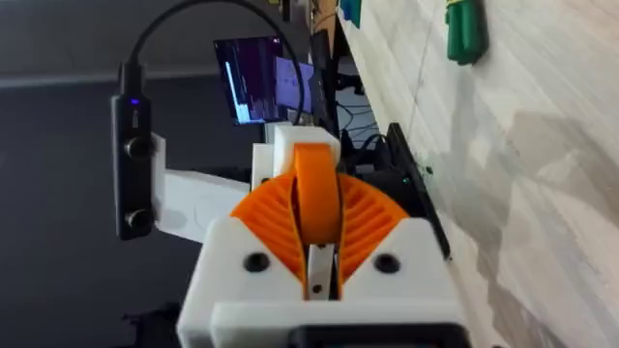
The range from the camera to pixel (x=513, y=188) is 26.1 cm.
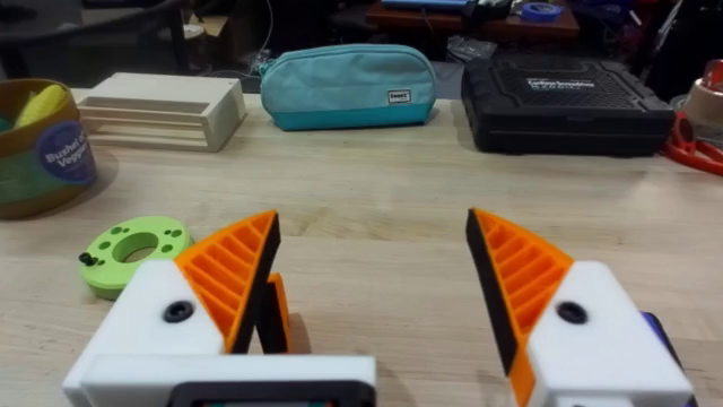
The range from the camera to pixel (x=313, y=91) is 54.4 cm.
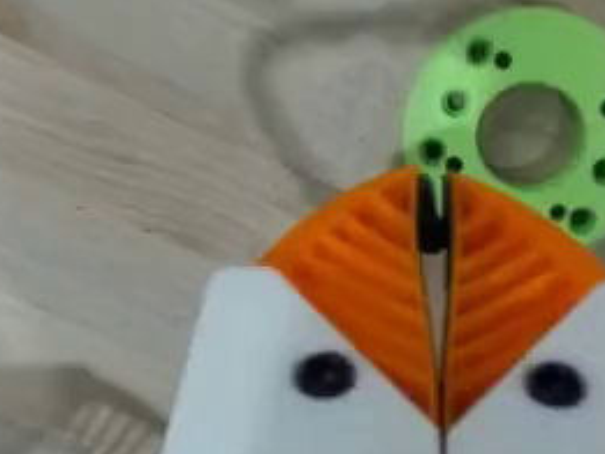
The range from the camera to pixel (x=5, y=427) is 36.4 cm.
